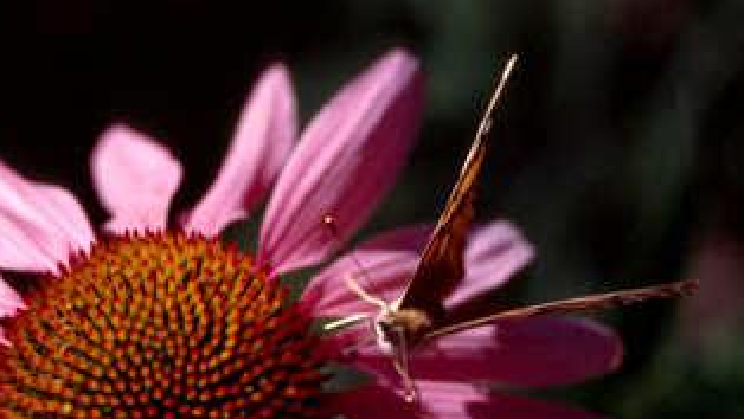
[request] What's the z-distance of the spiky central disc at (157, 401) from the camera, in metres? Format: JSON
[reply] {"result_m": 0.190}
[request] Give the depth of the spot at pixel (247, 266) relative to the camera. In metres, please. Format: JSON
[reply] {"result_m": 0.200}
[request] What is the true 3D distance from the spiky central disc at (157, 401) to the orange and brown butterfly at (449, 271), in metres? Format: JSON
[reply] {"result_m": 0.033}
[request] Along the viewing direction, how far away is the spot at pixel (53, 280), in metres? Format: JSON
[reply] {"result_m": 0.203}
[request] In three-dimensional space, how far apart are the spot at pixel (214, 391) and the spot at pixel (294, 415), in metres? Format: JSON
[reply] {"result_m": 0.008}
[request] How far do you reckon the spot at pixel (53, 280) is from the spot at pixel (247, 266), in metres? Format: JSON
[reply] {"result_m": 0.020}
